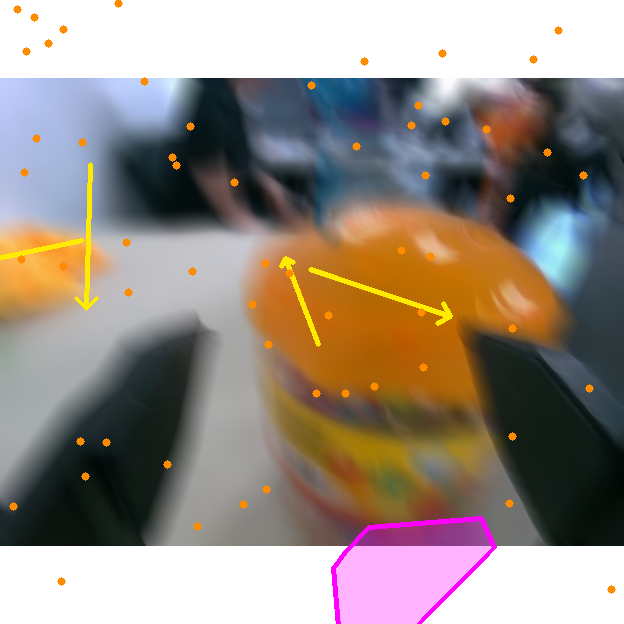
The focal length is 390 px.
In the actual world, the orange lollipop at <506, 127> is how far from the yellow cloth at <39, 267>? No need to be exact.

roughly 57 cm

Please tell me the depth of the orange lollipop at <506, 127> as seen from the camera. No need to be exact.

roughly 18 cm

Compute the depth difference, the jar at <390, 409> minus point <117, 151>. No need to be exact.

roughly -81 cm

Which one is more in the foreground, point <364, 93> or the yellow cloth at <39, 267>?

point <364, 93>

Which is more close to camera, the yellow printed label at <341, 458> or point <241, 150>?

the yellow printed label at <341, 458>

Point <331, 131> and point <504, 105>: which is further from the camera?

point <504, 105>

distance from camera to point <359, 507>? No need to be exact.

roughly 17 cm

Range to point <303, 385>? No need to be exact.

roughly 15 cm

